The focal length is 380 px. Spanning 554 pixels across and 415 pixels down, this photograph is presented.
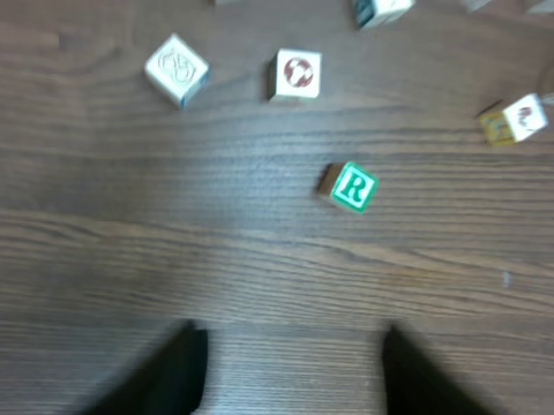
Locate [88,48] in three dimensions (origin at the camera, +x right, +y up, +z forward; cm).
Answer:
(-13.0, 11.0, 25.9)

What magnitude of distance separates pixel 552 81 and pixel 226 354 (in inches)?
14.40

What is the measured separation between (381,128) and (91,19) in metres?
0.229

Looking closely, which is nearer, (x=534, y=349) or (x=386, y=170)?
(x=386, y=170)

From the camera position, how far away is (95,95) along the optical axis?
26.2 cm

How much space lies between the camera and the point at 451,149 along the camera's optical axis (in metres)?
0.322

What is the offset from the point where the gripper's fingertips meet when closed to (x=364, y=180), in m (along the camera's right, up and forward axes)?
(0.064, 0.054, 0.179)

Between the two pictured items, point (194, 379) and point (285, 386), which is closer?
point (194, 379)

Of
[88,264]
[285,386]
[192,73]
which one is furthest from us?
[285,386]

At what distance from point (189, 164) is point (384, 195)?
159 millimetres

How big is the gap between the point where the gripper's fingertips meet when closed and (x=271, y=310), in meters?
0.208

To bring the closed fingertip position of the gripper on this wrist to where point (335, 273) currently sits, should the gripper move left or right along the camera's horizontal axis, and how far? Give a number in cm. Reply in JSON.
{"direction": "right", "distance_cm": 4.8}

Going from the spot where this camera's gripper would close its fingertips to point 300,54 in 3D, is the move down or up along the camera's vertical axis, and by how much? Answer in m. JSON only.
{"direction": "up", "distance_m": 0.140}

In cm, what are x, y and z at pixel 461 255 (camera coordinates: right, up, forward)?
(16.5, -4.3, 33.1)

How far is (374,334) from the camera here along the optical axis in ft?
1.045

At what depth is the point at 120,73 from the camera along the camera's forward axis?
0.264 m

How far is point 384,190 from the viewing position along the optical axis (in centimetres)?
31.1

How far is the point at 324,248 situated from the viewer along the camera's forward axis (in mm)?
304

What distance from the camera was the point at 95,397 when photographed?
27.4 cm

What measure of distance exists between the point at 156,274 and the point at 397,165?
8.31 inches

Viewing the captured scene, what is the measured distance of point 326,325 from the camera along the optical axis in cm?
30.8

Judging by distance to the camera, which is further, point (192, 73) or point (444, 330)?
point (444, 330)

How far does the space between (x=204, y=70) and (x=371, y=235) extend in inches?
7.14

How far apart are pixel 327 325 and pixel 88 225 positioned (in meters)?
0.199

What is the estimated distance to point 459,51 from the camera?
1.043ft

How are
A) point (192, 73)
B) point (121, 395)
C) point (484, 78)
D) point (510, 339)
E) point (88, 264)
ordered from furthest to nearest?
point (510, 339) > point (484, 78) > point (88, 264) > point (192, 73) > point (121, 395)

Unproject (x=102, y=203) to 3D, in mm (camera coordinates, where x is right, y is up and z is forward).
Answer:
(-124, 3, 267)
